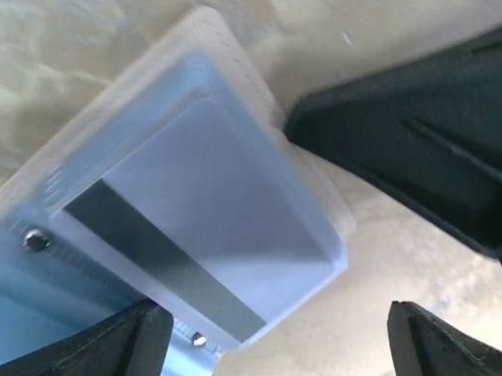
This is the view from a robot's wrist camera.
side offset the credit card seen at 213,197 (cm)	1.8 left
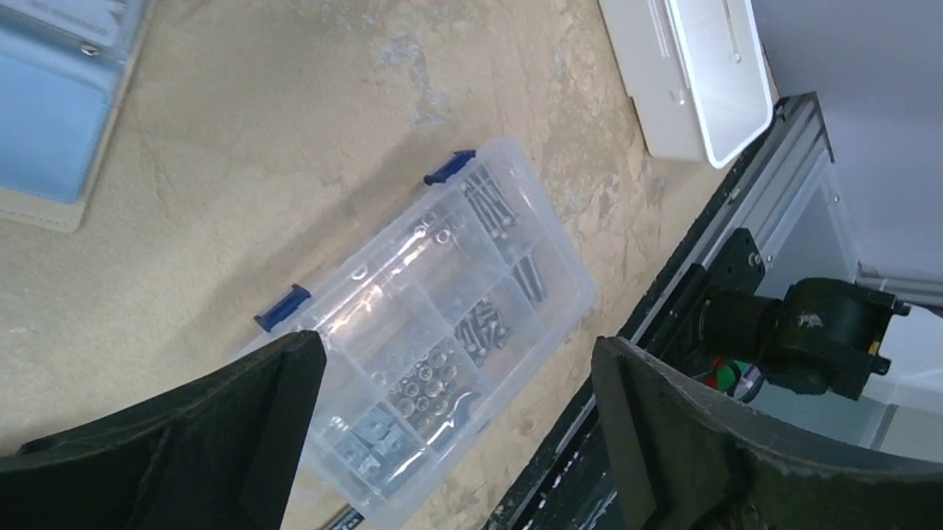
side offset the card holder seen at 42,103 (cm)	17.2 left
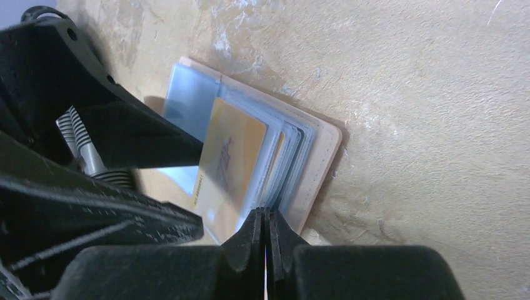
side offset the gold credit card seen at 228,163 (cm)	2.3 left
